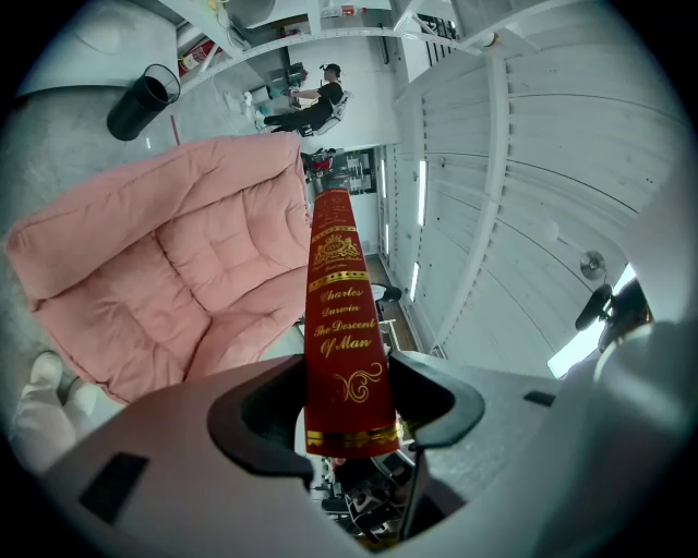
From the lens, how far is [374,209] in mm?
4555

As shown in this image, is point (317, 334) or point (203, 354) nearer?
point (317, 334)

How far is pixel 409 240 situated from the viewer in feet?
14.26

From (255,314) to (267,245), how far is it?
0.815 feet

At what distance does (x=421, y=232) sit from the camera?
385.8 cm

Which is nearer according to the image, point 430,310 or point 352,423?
point 352,423

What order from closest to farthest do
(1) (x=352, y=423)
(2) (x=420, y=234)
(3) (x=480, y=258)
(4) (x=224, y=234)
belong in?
(1) (x=352, y=423) < (4) (x=224, y=234) < (3) (x=480, y=258) < (2) (x=420, y=234)

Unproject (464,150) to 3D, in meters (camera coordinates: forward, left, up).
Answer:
(1.758, -1.694, 1.837)

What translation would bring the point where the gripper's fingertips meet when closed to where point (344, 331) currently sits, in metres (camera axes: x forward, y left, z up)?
(-0.007, 0.011, 0.017)

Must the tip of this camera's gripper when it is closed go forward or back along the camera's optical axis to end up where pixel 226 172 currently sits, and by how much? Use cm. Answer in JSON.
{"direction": "forward", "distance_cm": 21.3}

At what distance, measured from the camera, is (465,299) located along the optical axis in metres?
2.53

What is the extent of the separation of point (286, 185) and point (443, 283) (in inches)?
141.61

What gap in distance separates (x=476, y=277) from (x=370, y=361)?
2902 mm

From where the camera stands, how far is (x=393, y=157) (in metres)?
4.14

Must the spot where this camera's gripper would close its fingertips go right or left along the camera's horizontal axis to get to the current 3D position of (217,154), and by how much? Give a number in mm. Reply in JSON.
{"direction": "left", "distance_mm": 316}

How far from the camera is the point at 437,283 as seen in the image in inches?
136.21

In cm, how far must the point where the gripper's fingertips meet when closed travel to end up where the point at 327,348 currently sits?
2.4

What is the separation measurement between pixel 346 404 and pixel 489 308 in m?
2.83

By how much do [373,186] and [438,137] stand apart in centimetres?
277.4

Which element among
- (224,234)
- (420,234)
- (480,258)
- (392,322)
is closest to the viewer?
(224,234)

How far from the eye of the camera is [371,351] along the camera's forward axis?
9.9 centimetres

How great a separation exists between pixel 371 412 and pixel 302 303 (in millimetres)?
584

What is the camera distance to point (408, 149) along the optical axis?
3.31 metres

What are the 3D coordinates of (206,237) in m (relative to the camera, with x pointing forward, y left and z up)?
(0.409, 0.438, 0.121)

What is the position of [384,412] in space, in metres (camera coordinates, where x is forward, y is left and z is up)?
(0.081, -0.022, -0.082)

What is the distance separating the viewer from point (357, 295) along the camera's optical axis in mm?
114

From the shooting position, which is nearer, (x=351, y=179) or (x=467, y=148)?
(x=467, y=148)
